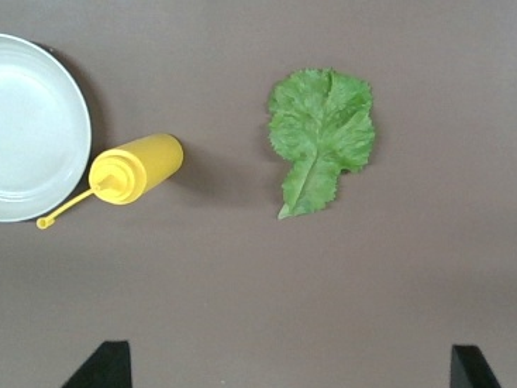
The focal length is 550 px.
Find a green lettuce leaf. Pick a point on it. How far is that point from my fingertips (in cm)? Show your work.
Where the fingertips would meet: pixel (295, 357), depth ≈ 16.4 cm
Green lettuce leaf: pixel (320, 127), depth ≈ 57.1 cm
Forward = object depth − fingertip depth = 57.1 − 16.4 = 40.7 cm
Right of the fingertips ≈ -0.1 cm
Down from the fingertips ≈ -9.2 cm
Straight-line distance = √(forward² + right² + down²) = √(40.7² + (-0.1)² + (-9.2)²) = 41.7 cm
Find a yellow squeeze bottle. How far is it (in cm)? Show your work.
Pixel: (128, 170)
Edge pixels: (98, 156), (116, 204)
Size in the image = √((116 − 98)² + (204 − 156)²) = 51 px
Real size ≈ 4.2 cm
Depth = focal length × real size ÷ size in the image = 550 × 4.2 ÷ 51 = 45.3 cm
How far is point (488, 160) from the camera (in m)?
0.598
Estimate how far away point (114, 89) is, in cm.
58.4
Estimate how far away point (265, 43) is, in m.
0.578
